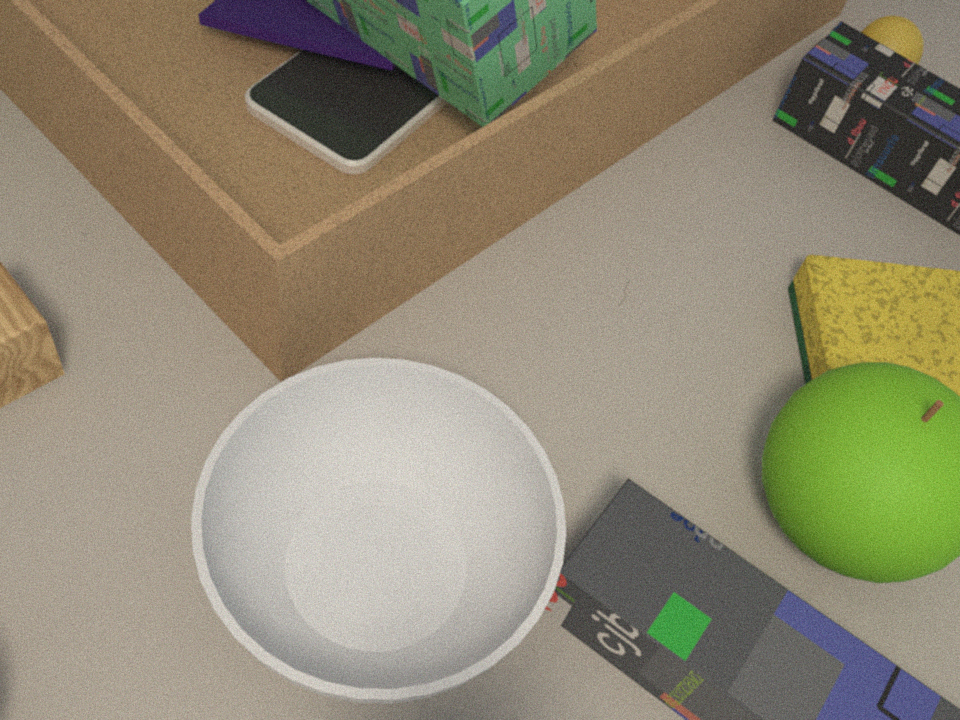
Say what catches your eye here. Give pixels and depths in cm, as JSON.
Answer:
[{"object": "bowl", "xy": [378, 530], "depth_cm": 37.1}]

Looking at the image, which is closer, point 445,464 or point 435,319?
point 445,464

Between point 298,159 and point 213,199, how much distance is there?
12.0 centimetres

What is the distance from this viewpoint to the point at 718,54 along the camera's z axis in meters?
0.501

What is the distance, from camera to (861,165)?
514 mm

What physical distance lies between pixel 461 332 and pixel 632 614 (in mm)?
147

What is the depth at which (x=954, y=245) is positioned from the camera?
0.499 metres

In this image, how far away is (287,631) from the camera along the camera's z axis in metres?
0.338

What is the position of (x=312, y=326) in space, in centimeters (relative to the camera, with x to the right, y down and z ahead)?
(-6.4, -1.3, 39.1)

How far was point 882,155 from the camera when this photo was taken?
0.503 m

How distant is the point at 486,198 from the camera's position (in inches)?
16.70

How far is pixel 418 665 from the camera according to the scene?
0.336 m

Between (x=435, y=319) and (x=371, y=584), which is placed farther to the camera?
(x=435, y=319)

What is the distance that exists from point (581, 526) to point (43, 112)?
0.288 meters

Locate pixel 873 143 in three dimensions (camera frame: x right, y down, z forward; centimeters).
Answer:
(19.2, -10.6, 50.2)

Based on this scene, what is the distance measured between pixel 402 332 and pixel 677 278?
0.129 meters

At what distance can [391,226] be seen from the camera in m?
0.383

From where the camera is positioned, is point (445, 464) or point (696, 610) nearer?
point (696, 610)
